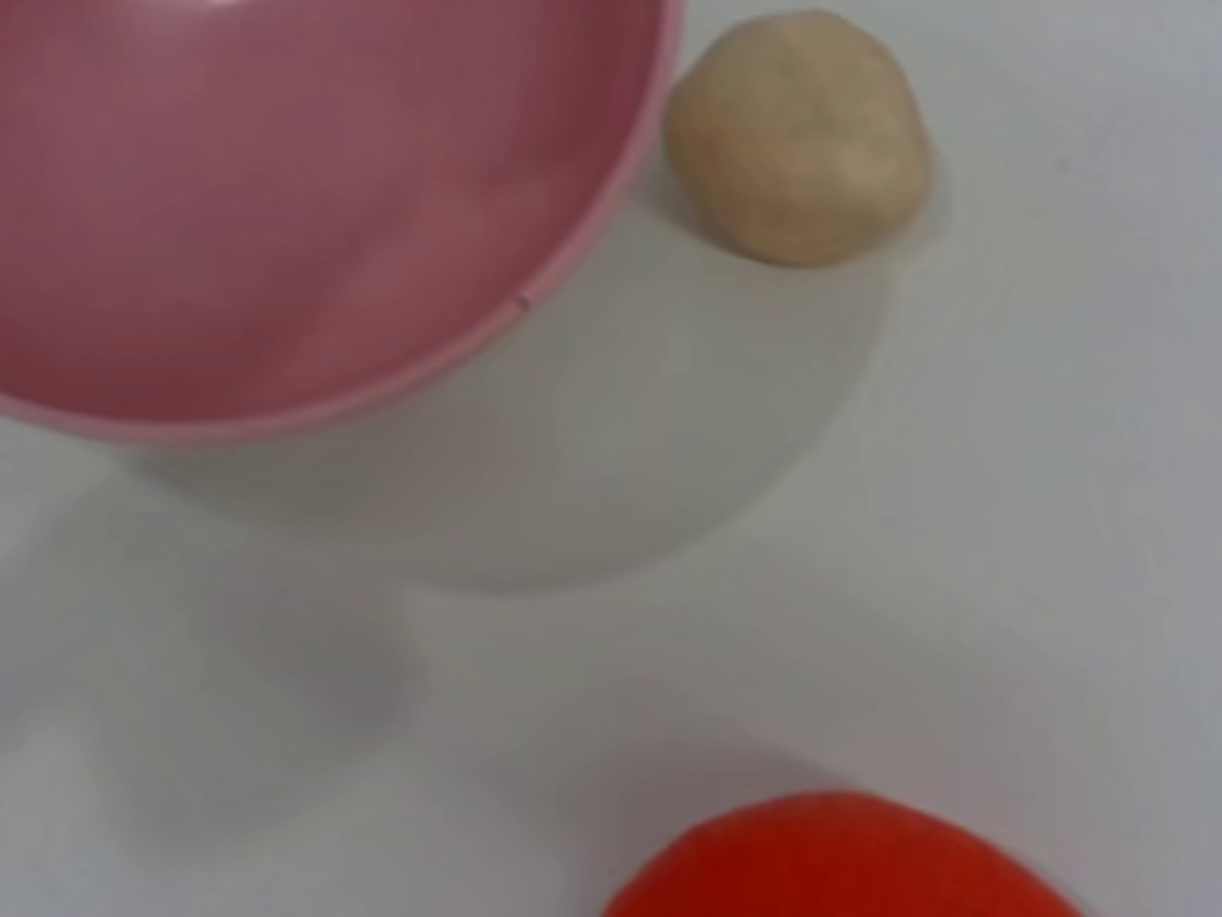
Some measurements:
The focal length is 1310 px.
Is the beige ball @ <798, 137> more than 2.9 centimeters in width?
yes
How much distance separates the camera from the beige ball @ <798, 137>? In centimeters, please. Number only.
28.3
